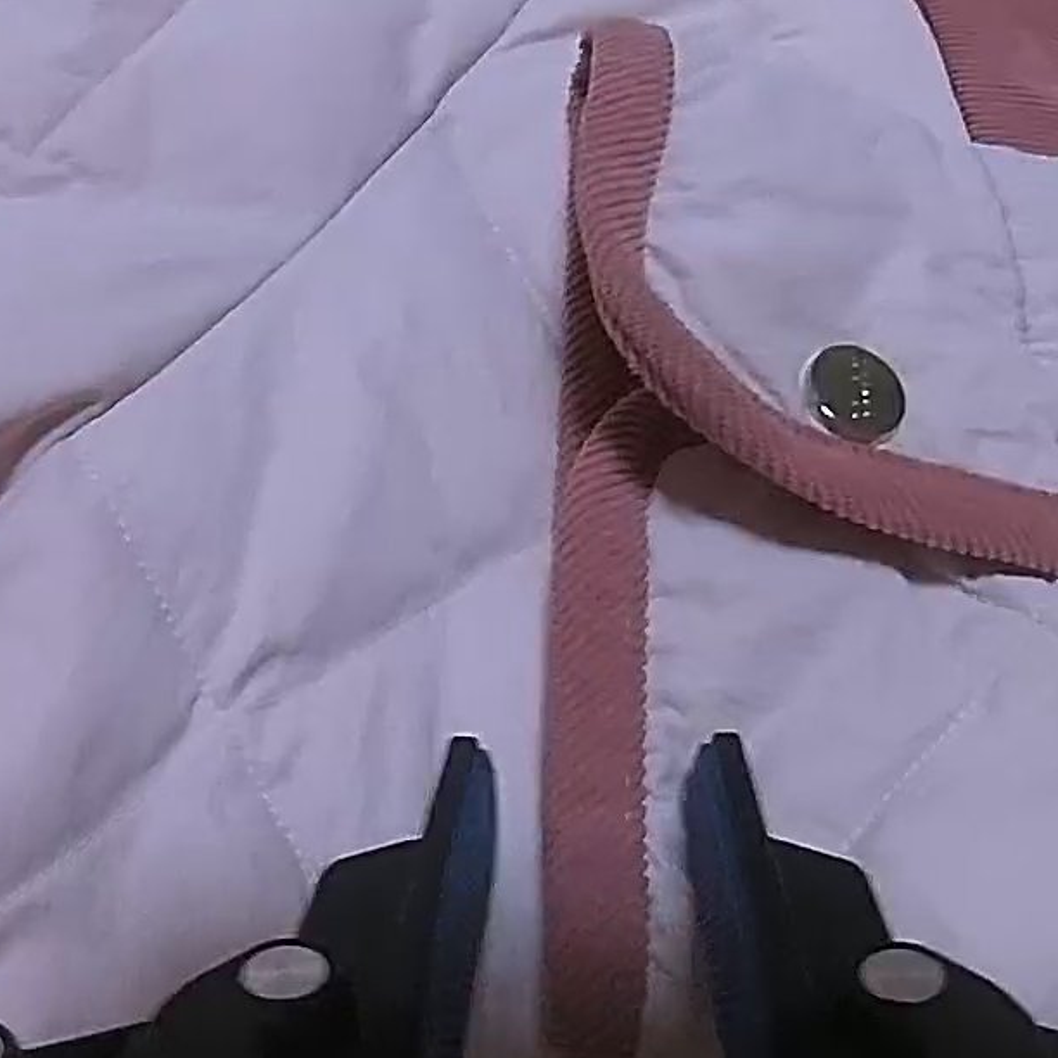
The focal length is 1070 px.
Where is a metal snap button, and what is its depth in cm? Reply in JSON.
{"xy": [854, 391], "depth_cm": 13.3}
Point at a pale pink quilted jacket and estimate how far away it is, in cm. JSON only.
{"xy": [177, 353], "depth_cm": 13.5}
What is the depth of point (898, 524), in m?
0.128
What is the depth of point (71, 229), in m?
0.137
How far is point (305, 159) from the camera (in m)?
0.156
